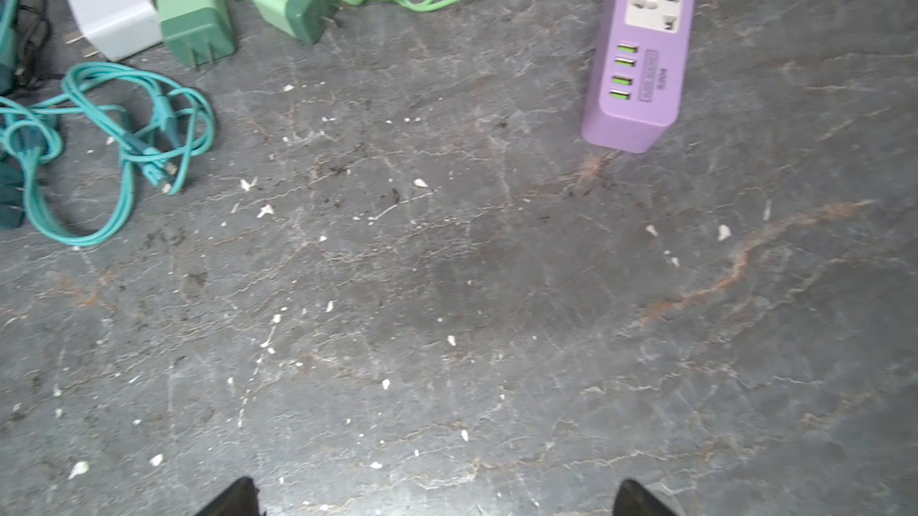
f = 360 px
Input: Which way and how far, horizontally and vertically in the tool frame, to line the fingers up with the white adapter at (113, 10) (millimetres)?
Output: In the tool frame, pointing the fingers straight at the white adapter at (113, 10) calls for a shift of 224 millimetres left and 138 millimetres up.
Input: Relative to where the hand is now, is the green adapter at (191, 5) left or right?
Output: Left!
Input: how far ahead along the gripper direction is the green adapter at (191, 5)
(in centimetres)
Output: Around 24.7 centimetres forward.
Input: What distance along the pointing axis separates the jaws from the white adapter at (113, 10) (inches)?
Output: 9.7 inches more.
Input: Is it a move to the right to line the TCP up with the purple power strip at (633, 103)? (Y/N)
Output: Y
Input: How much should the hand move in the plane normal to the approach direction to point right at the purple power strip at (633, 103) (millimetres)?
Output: To center the purple power strip at (633, 103) on the tool axis, the gripper moves 123 millimetres right and 84 millimetres up.
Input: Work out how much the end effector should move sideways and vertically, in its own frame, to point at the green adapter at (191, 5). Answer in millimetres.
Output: Aligning the claw with the green adapter at (191, 5) in the gripper frame takes 169 millimetres left and 141 millimetres up.
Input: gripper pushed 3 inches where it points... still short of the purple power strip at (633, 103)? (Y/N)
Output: Y
